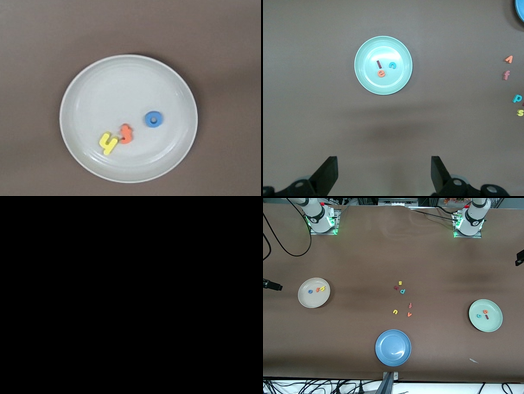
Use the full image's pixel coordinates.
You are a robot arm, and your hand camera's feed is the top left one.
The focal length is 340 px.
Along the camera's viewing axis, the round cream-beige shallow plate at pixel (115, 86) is 19in out.
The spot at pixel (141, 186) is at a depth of 21in.
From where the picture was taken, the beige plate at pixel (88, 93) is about 19in away.
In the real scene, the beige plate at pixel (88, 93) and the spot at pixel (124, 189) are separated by 7in, point to point.
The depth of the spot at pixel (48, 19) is 18in.
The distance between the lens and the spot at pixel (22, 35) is 19in.
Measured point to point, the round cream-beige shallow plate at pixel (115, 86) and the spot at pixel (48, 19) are 5in apart.
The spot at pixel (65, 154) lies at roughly 21in from the camera.
